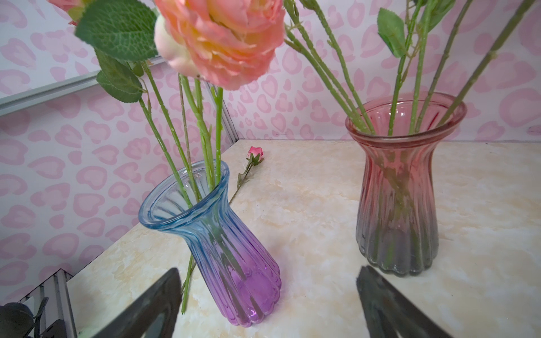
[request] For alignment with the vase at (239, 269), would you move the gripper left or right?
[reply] left
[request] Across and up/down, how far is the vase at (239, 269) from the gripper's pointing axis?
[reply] left 37 millimeters, then down 120 millimeters
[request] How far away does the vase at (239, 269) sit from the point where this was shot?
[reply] around 235 millimeters
